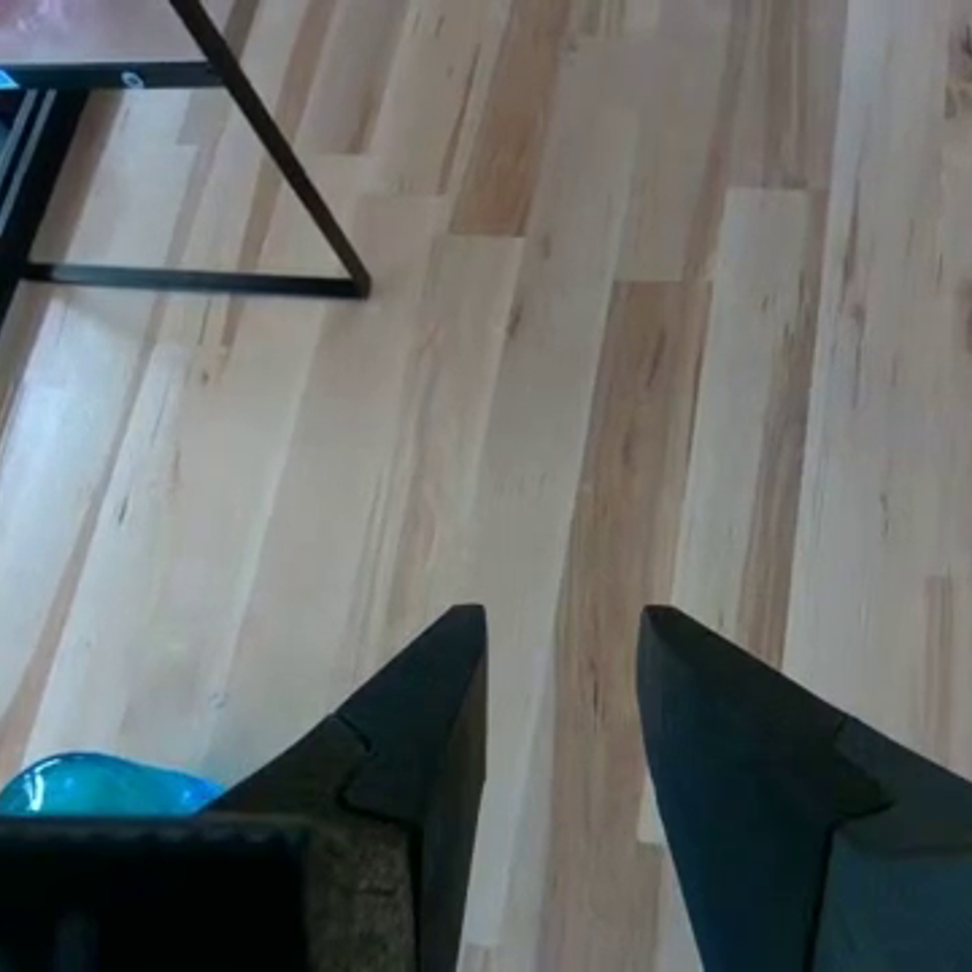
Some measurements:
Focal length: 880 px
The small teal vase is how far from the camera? ~11.2 inches
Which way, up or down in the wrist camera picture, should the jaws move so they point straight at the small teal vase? Down
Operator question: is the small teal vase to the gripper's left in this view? Yep
